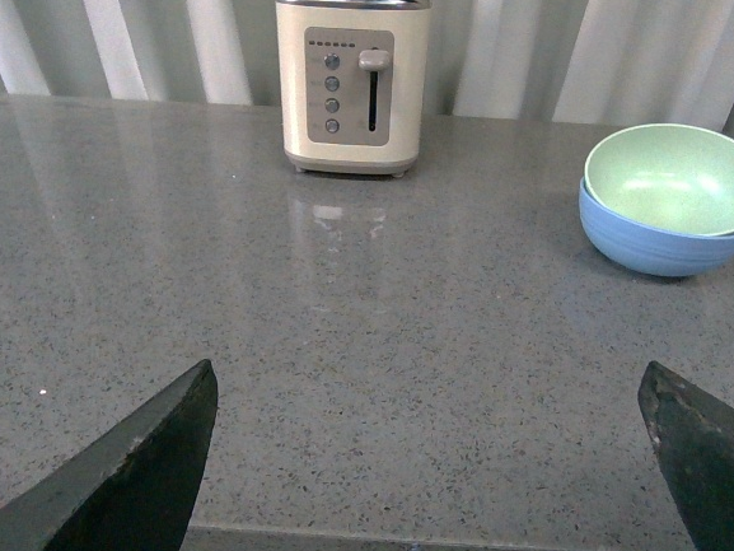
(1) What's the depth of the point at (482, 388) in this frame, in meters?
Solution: Its depth is about 0.300 m.
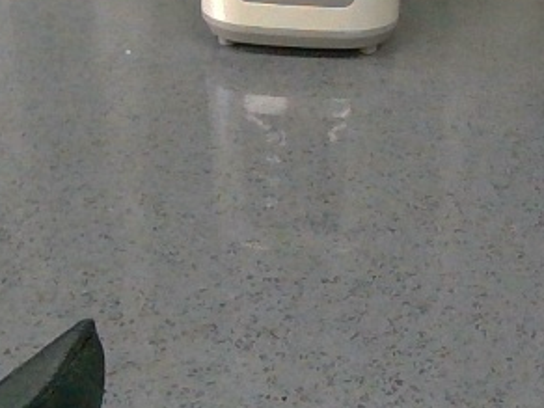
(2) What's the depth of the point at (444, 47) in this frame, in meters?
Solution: Its depth is about 0.578 m.
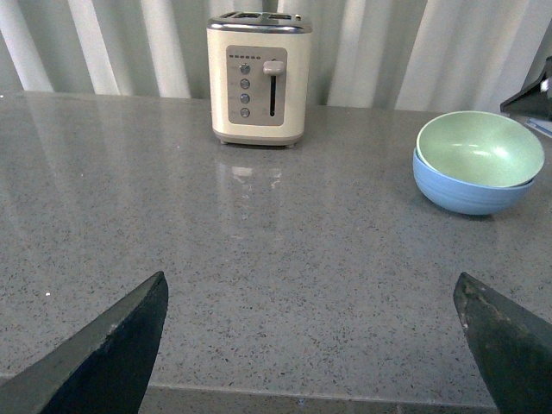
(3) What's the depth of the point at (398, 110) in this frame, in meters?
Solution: Its depth is about 0.784 m.
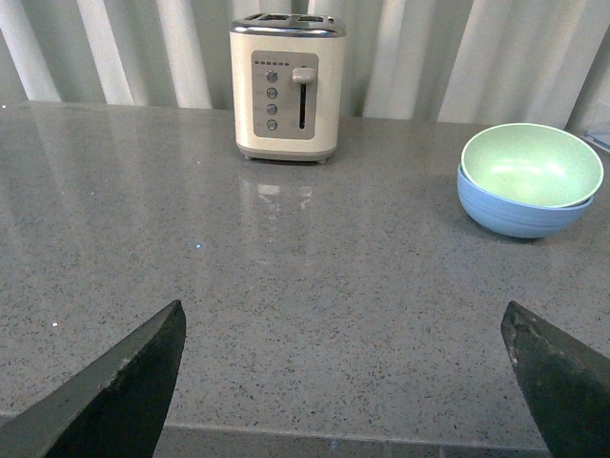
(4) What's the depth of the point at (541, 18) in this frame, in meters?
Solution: Its depth is about 0.682 m.
